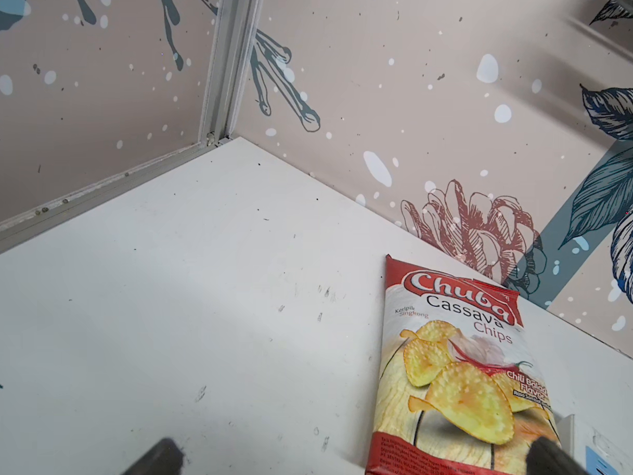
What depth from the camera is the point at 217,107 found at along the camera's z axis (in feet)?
1.967

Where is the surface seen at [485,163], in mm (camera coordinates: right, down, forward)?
(261, -106, 522)

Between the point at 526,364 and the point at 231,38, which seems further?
the point at 231,38

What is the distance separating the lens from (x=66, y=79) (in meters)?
0.372

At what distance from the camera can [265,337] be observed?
12.41 inches

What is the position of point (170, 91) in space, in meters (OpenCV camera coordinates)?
(-0.196, -0.185, 0.512)

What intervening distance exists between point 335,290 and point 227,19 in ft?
1.303

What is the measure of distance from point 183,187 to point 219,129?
214 millimetres

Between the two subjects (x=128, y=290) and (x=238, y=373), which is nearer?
(x=238, y=373)

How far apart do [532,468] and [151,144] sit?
554mm

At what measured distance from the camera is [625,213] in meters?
0.482

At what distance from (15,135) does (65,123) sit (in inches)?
1.92

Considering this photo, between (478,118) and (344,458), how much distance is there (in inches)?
18.00

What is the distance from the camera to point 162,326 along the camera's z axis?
11.50 inches

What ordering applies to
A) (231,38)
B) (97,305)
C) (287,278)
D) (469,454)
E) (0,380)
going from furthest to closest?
(231,38) → (287,278) → (97,305) → (469,454) → (0,380)

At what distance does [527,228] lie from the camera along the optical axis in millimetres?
538

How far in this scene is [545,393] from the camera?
29.6 centimetres

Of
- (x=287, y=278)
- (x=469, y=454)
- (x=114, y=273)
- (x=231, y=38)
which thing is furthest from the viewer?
(x=231, y=38)

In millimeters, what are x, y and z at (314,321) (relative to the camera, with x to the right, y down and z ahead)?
(0, 78, 348)

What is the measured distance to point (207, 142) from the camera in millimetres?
623

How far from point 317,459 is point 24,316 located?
0.743 ft

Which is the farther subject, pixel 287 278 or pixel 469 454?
pixel 287 278

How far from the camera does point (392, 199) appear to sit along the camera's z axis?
59.0cm
